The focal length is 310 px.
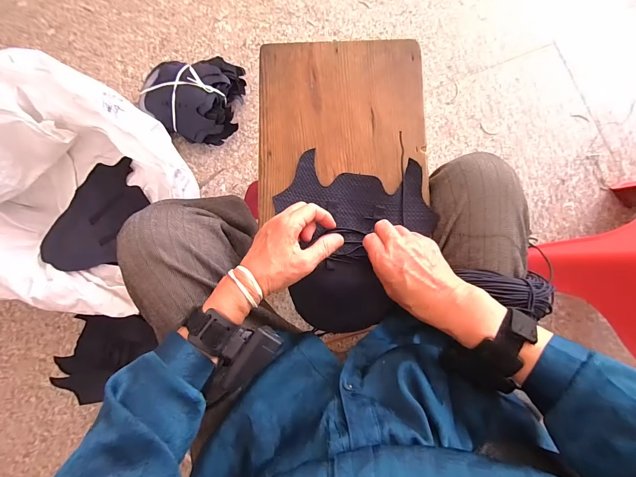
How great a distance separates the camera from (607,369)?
24.2 centimetres

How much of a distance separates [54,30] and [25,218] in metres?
0.61

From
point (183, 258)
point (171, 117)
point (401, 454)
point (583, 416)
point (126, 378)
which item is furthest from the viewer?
point (171, 117)

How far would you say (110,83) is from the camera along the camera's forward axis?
87.2cm

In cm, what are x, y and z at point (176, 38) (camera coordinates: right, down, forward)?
(-40.7, -57.4, 88.1)

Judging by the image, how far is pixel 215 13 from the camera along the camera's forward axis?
0.89 meters

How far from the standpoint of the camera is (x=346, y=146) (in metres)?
0.42

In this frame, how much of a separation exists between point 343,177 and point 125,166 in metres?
0.46

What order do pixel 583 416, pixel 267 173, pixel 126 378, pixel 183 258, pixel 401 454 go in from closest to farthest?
pixel 401 454 < pixel 583 416 < pixel 126 378 < pixel 183 258 < pixel 267 173

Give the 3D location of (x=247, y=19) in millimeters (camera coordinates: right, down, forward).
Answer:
(-205, -634, 890)

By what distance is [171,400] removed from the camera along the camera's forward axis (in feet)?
0.91

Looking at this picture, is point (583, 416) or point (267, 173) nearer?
point (583, 416)

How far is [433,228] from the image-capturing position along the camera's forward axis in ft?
1.33

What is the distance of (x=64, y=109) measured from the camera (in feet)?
1.83

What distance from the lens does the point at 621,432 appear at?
0.744ft

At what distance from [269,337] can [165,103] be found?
73.4 centimetres

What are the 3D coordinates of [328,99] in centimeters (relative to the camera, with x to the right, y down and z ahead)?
(1.4, -19.5, 43.0)

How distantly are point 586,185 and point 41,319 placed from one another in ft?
4.91

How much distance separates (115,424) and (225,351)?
10.2cm

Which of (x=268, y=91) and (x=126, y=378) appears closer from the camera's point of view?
(x=126, y=378)

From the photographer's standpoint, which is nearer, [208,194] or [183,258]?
[183,258]

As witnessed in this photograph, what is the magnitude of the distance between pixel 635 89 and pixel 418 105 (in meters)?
0.87

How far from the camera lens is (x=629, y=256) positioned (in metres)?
0.54
